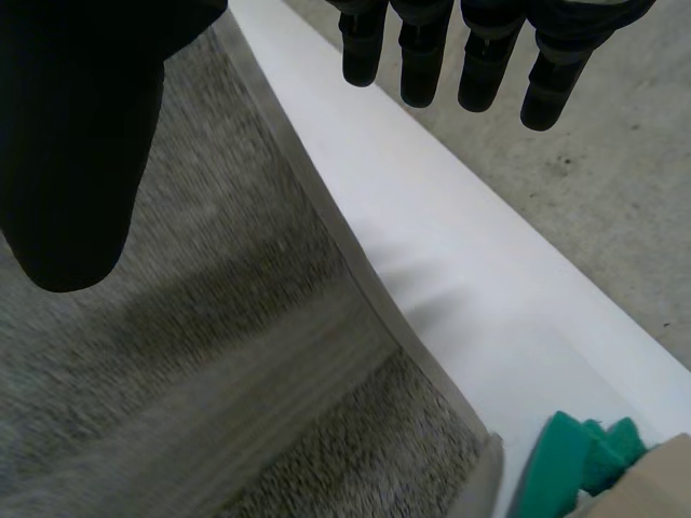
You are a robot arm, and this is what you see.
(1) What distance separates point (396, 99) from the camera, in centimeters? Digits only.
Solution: 50
